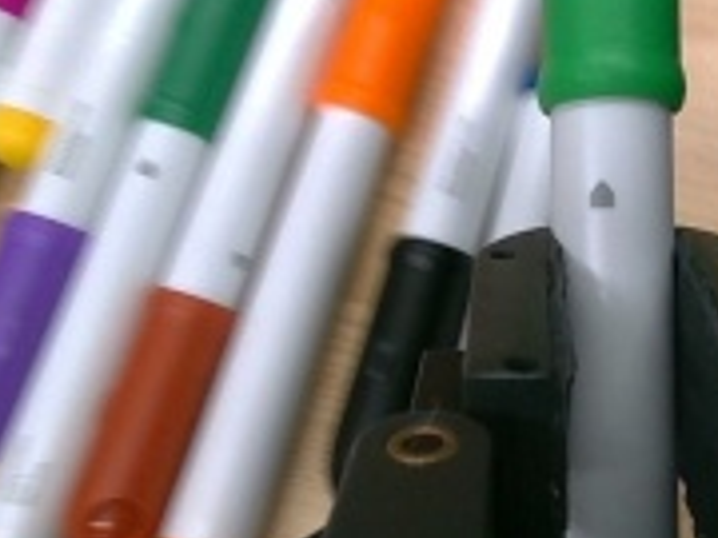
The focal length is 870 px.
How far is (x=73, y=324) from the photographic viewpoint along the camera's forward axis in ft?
0.55

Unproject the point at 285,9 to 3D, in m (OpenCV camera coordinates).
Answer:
(-0.014, -0.051, 0.174)

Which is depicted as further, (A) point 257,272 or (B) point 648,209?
(A) point 257,272

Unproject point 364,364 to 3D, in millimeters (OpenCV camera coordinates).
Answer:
(2, 17, 155)

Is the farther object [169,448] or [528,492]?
[169,448]

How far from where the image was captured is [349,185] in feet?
0.54

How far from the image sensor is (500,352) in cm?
7.4

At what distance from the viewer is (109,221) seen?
171 millimetres

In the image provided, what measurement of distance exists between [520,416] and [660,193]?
3.5cm

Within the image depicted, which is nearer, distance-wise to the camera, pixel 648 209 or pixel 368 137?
pixel 648 209

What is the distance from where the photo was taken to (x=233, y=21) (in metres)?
0.18

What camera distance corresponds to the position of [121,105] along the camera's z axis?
7.00 inches

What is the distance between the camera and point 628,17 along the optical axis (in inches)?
3.54

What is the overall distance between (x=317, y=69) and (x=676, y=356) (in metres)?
0.10

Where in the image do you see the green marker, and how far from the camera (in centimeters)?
[612,121], 9.1 centimeters

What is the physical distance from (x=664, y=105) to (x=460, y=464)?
0.05 m

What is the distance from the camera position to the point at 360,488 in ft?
0.21

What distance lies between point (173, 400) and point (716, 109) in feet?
0.38
